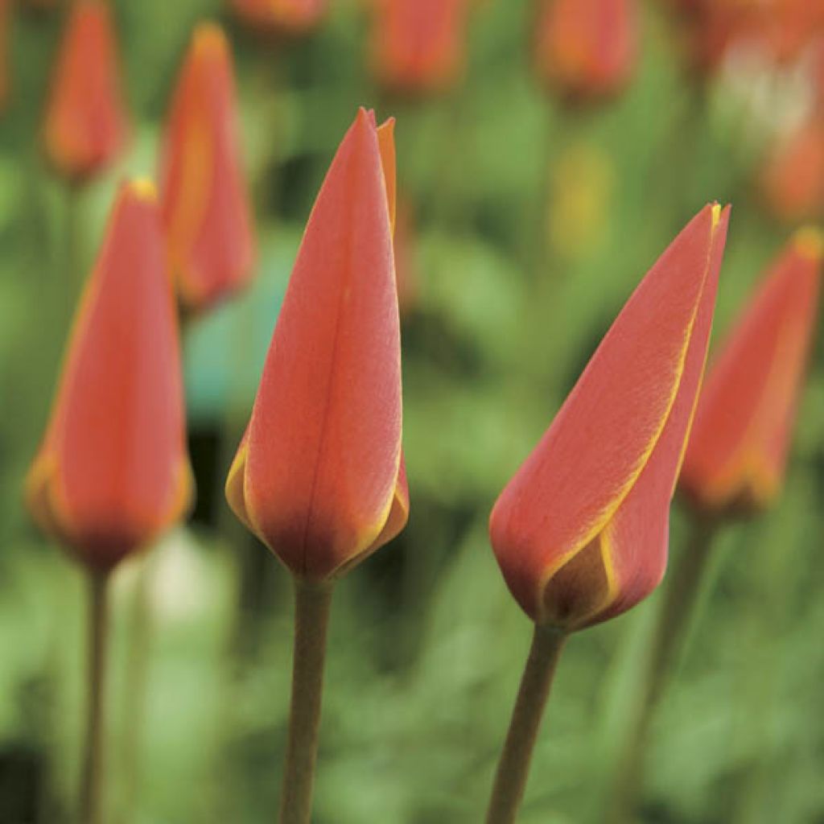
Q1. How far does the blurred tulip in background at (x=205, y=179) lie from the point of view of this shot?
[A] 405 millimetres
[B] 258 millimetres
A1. [A] 405 millimetres

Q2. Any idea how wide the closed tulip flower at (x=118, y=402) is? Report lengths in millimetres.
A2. 18 millimetres.

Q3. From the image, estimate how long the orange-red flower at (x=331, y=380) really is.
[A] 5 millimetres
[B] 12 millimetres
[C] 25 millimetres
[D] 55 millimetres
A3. [D] 55 millimetres

